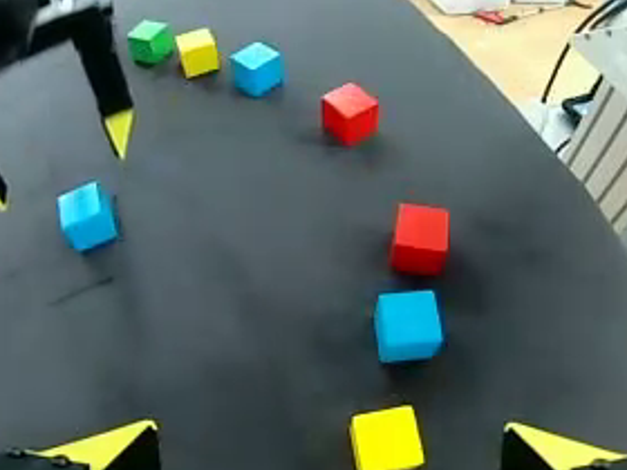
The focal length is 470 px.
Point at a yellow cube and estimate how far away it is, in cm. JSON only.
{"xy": [388, 439], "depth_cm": 21.4}
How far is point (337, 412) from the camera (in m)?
0.249
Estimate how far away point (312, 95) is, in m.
0.374
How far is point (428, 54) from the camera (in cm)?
40.7
